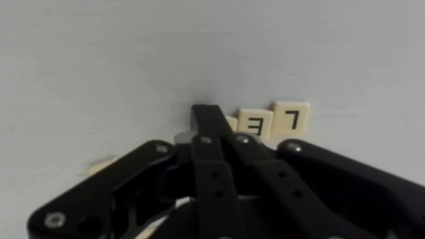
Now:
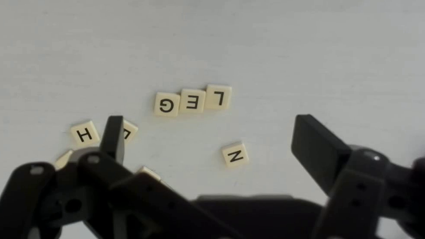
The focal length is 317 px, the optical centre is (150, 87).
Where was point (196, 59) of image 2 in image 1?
[259, 68]
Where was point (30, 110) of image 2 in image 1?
[33, 146]
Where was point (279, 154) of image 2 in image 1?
hidden
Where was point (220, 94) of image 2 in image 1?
[294, 113]
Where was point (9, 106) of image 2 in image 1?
[5, 143]
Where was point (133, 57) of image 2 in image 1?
[171, 69]
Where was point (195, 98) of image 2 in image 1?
[259, 121]
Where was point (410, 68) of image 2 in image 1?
out of view
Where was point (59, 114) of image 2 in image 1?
[73, 150]
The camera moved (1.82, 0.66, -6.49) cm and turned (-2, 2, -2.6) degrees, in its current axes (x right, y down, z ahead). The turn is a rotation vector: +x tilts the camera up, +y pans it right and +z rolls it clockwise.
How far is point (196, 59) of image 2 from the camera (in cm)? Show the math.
Same point in image 1: (259, 68)
Lens distortion: small
With the camera's turn undone = (259, 68) rotated by (2, -2, 2.6) degrees = (248, 62)
Disparity in x = 248 - 196 = 52 px
Pixels from centre = 248 - 150 = 98 px
Depth = (focal length * move right - pixels from centre * move ahead) / disparity = (317 * 1.82 - 98 * (-6.49)) / 52 = (576.94 - (-636.02)) / 52 = 1212.96 / 52 = 23.3 cm
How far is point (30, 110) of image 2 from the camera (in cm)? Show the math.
Same point in image 1: (33, 146)
Lens distortion: small
With the camera's turn undone = (33, 146) rotated by (2, -2, 2.6) degrees = (19, 130)
Disparity in y = 130 - 110 = 20 px
Pixels from centre = 130 - 87 = 43 px
Depth = (focal length * move down - pixels from centre * move ahead) / disparity = (317 * 0.66 - 43 * (-6.49)) / 20 = (209.22 - (-279.07)) / 20 = 488.29 / 20 = 24.4 cm
